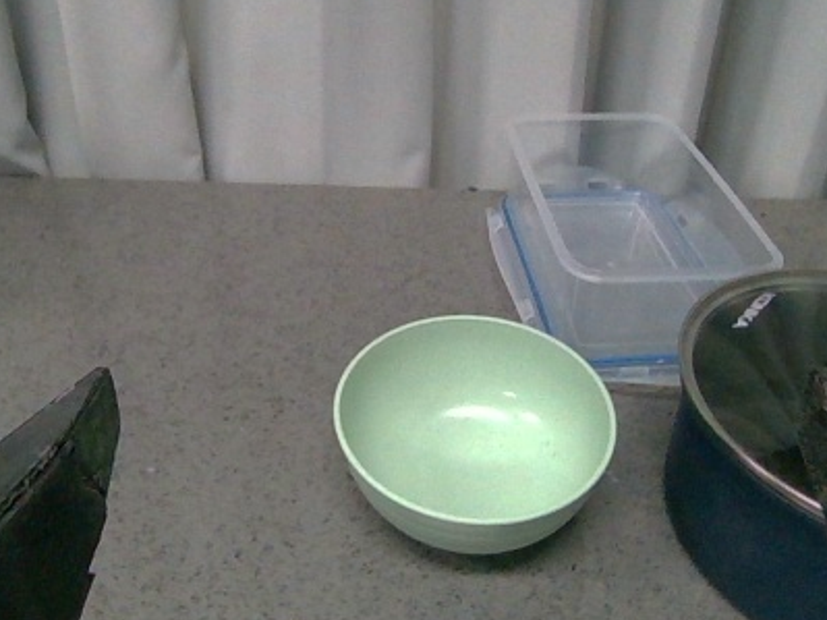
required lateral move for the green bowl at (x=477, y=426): Right
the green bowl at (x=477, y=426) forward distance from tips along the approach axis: 250 mm
